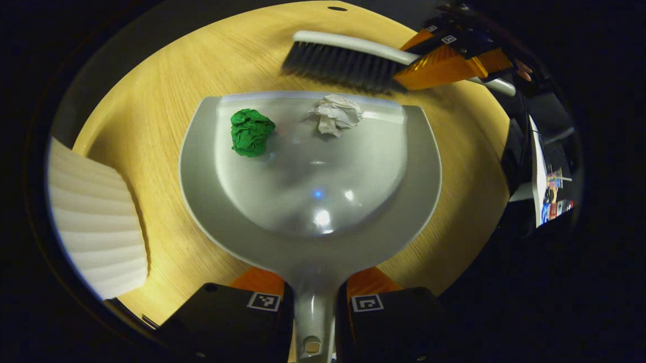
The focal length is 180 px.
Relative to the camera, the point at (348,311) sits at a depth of 0.064 meters.
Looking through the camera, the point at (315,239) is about 0.139 meters away.
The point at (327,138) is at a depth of 0.155 meters.
